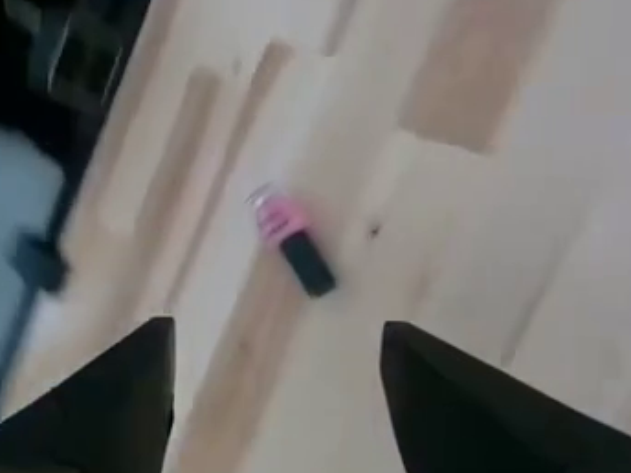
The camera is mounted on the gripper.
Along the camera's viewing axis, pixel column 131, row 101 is thirty-seven centimetres out.
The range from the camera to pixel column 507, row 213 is twenty-seven centimetres.
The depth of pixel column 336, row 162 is thirty-one centimetres.
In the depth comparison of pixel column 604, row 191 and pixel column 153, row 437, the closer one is pixel column 153, row 437.
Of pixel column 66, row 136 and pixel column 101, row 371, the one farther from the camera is pixel column 66, row 136.
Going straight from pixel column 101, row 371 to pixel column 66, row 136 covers thirty-five centimetres.
